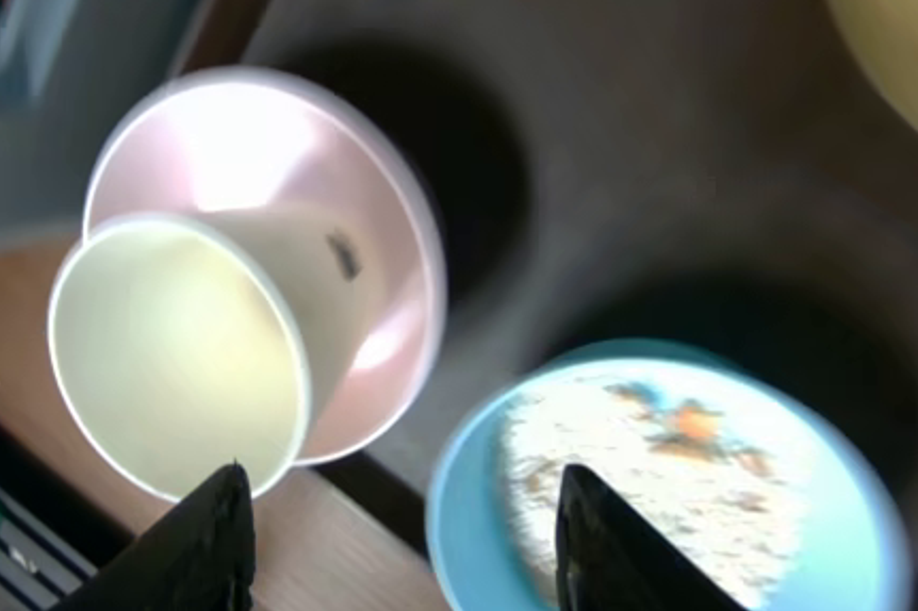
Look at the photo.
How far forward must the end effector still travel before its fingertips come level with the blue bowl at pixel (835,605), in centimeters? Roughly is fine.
7 cm
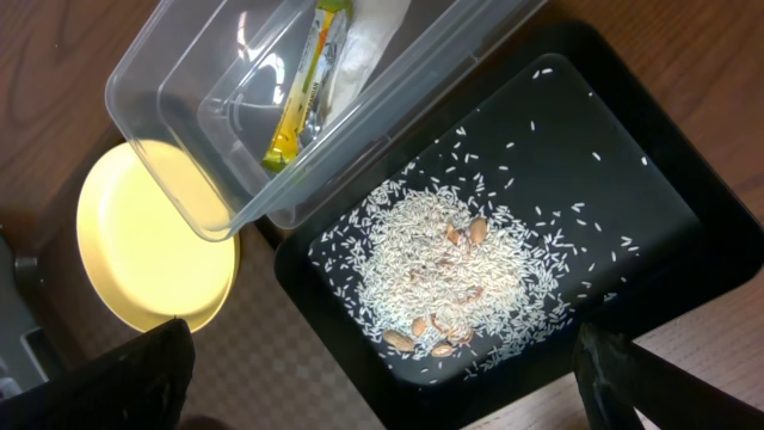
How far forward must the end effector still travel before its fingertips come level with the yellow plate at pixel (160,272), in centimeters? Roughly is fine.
25 cm
